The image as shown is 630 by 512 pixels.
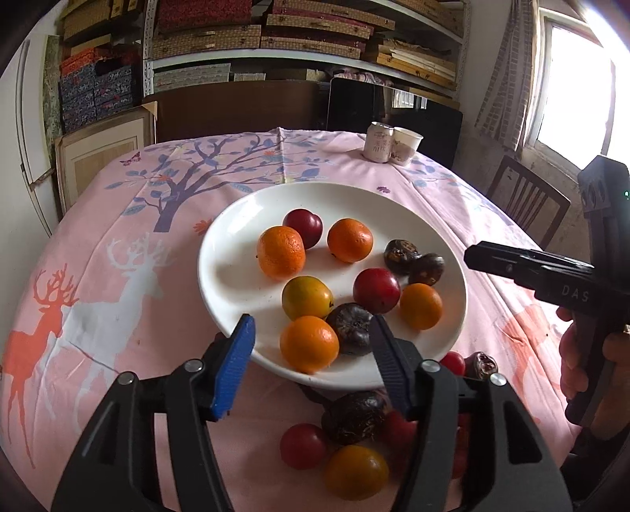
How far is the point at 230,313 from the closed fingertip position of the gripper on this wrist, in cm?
7.1

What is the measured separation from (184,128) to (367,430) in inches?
50.47

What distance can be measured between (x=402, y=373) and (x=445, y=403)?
2.1cm

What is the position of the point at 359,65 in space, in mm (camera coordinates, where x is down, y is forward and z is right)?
(-1067, 1006, 262)

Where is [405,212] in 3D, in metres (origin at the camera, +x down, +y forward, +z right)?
(-0.059, 0.291, 0.120)

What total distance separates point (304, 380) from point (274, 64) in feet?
4.626

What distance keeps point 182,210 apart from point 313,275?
0.209 meters

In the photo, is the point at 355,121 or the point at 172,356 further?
the point at 355,121

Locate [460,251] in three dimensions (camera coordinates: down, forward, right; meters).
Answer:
(-0.011, 0.297, 0.211)

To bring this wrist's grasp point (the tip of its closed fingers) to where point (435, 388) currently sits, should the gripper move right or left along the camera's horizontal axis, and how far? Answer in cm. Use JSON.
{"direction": "right", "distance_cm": 3.9}

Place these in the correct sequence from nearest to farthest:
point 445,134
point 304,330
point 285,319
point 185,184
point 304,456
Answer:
point 304,456, point 304,330, point 285,319, point 185,184, point 445,134

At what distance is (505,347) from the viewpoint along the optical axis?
0.604ft

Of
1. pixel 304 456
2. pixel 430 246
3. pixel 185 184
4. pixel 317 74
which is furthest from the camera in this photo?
pixel 317 74

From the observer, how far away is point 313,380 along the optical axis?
13.0cm

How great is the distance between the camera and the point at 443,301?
0.206 meters

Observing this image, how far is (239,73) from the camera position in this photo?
93.7 cm

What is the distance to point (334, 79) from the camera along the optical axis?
37.12 inches

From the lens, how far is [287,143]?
53.2cm

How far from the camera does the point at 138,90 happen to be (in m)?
0.763

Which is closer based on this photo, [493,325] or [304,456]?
[304,456]

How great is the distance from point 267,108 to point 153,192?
936 mm

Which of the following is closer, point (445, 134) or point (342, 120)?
point (342, 120)

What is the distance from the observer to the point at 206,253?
19.4 cm

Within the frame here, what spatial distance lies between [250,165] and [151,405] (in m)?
0.449

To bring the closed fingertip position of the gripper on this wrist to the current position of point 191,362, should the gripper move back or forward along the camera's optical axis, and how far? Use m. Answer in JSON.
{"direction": "back", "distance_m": 0.057}

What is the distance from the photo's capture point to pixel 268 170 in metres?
0.422

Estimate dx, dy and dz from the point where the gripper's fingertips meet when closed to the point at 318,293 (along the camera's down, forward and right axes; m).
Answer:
(-0.010, 0.042, 0.005)
